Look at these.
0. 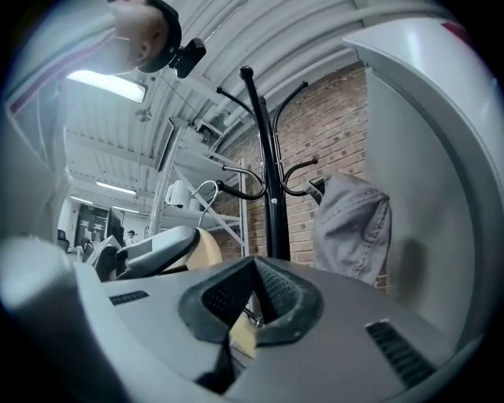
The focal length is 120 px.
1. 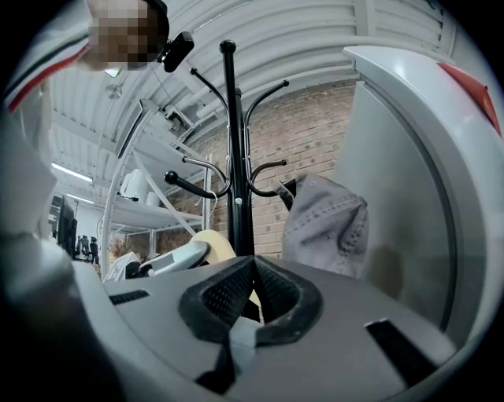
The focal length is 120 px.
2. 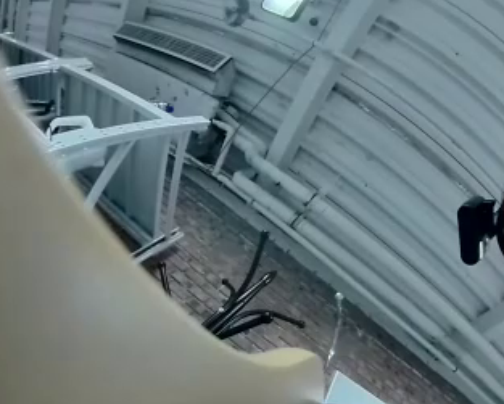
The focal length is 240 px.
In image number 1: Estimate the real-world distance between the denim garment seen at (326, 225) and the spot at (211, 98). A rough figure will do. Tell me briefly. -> approx 160 cm
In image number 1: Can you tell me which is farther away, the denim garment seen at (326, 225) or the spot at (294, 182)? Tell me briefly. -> the spot at (294, 182)
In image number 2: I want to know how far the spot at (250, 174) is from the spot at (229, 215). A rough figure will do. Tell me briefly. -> Around 32 cm.
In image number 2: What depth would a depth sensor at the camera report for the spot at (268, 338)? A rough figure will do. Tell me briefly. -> I'd say 103 cm.
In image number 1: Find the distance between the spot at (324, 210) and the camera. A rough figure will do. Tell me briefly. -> Roughly 12 cm from the viewpoint.
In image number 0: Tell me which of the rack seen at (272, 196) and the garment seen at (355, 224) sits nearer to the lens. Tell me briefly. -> Pretty sure it's the garment.
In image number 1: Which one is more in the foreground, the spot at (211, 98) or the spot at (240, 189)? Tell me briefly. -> The spot at (240, 189), by the look of it.
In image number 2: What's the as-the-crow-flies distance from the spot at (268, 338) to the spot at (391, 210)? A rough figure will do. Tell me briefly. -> My estimate is 120 cm.
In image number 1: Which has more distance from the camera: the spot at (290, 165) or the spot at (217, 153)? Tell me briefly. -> It would be the spot at (217, 153).
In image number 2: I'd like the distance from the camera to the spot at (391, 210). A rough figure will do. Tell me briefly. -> Roughly 152 cm.
